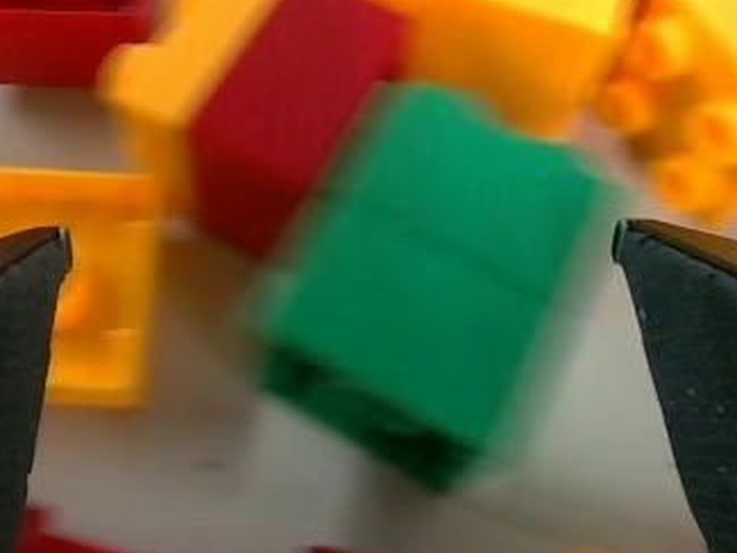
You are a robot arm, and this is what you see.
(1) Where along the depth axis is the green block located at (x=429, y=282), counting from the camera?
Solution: The camera is 10.3 cm from the green block located at (x=429, y=282).
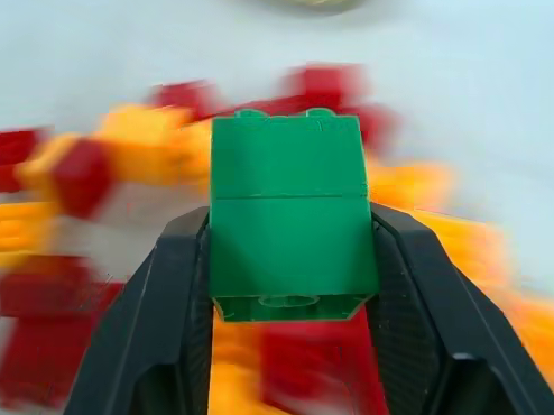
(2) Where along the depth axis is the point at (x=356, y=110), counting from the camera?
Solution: The camera is 26.7 cm from the point at (x=356, y=110).
